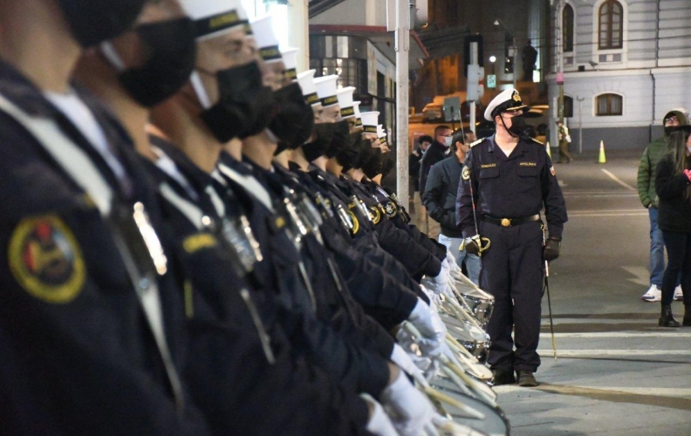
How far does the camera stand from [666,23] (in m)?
57.3

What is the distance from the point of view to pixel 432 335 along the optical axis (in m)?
3.71

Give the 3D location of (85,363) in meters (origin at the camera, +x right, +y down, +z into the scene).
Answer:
(-0.39, 0.22, 1.45)

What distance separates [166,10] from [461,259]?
337 inches

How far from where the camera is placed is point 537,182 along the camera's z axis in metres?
7.62

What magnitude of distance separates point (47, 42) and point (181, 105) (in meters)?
0.81

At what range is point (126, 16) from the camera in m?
1.80

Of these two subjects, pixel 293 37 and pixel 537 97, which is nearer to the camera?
pixel 293 37

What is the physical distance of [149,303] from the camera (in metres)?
1.61

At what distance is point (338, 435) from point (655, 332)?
319 inches

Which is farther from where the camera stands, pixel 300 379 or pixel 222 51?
pixel 222 51

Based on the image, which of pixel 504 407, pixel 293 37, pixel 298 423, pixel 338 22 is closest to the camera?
pixel 298 423

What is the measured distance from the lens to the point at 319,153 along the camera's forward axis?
4.38 m

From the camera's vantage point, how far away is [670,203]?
32.3ft

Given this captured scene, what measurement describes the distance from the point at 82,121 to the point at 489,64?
7445cm

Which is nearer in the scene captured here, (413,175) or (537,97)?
(413,175)

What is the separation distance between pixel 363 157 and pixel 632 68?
182 ft

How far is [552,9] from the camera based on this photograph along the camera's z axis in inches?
2494

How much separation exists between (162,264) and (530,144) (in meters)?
6.23

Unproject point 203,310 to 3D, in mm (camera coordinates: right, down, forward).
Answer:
(-272, 178, 1875)

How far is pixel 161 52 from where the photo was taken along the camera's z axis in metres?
2.00

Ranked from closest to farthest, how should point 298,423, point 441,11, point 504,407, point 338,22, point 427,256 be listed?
1. point 298,423
2. point 427,256
3. point 504,407
4. point 338,22
5. point 441,11

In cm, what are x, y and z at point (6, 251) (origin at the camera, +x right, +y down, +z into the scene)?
(-49, 5, 141)
